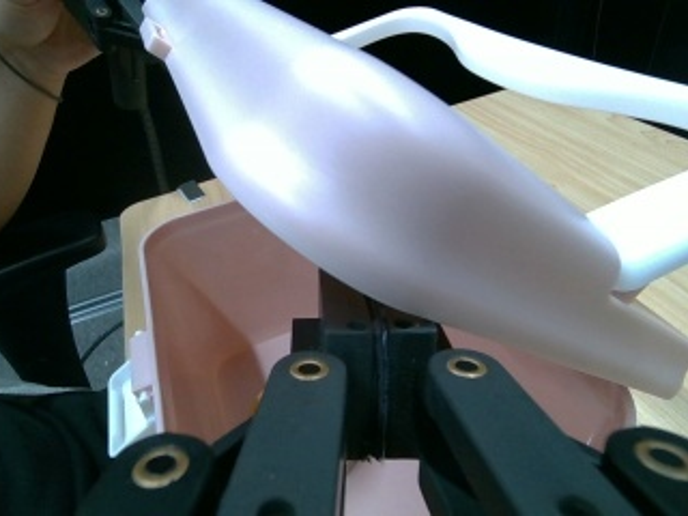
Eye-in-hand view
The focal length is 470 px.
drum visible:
no
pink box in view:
yes
